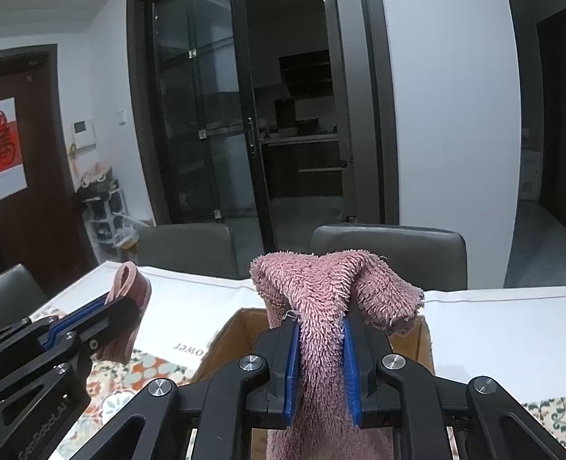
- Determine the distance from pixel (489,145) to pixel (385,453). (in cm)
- 136.3 cm.
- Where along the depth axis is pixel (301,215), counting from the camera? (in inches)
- 123.5 in.
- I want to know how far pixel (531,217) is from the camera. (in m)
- 2.248 m.
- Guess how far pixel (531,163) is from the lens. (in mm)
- 2441 mm.
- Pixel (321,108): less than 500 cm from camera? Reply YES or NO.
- YES.
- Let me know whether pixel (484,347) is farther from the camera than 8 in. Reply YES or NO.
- YES.
